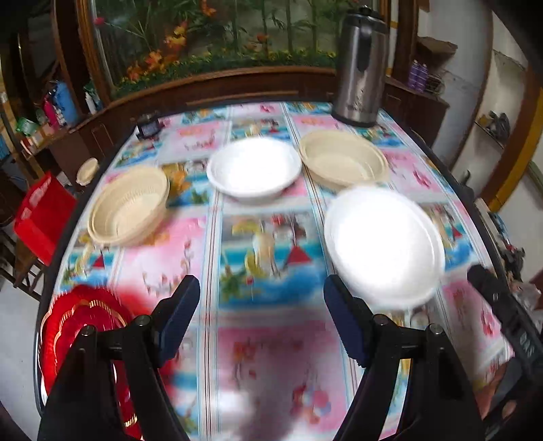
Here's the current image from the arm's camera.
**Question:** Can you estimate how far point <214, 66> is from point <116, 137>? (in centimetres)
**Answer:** 82.1 cm

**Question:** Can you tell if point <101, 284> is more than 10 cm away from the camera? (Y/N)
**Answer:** Y

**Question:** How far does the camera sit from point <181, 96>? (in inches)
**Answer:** 39.9 in

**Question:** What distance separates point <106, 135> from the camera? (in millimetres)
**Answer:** 1044 mm

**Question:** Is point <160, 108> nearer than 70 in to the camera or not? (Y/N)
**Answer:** Y

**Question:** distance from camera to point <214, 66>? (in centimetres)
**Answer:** 94.8 cm

